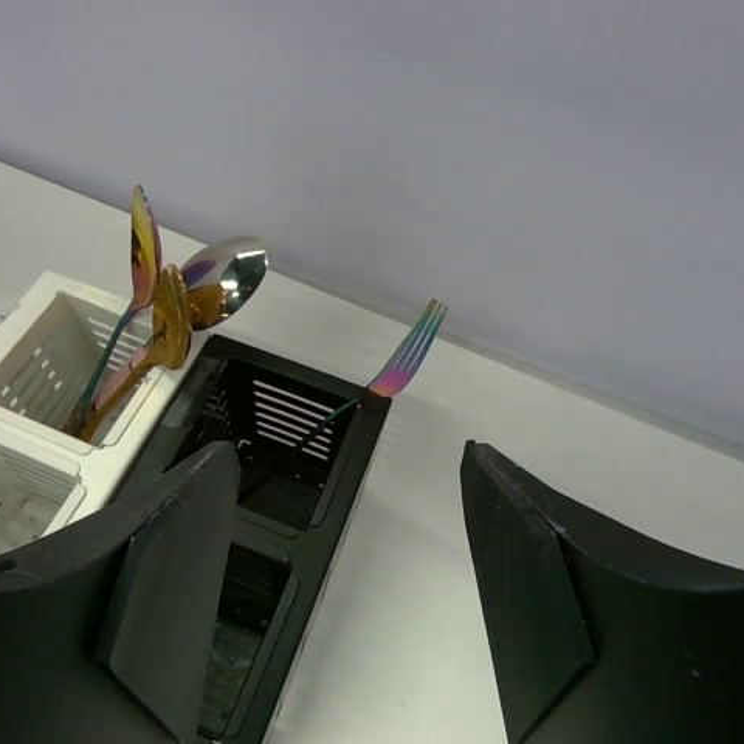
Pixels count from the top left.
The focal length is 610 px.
the rainbow-tinted utensil at (146, 251) left/right from fingers (centimeters; use signs: + is right) = -10.2
the rainbow-tinted utensil at (146, 251) approach depth from the gripper tips (centimeters) = 16.4
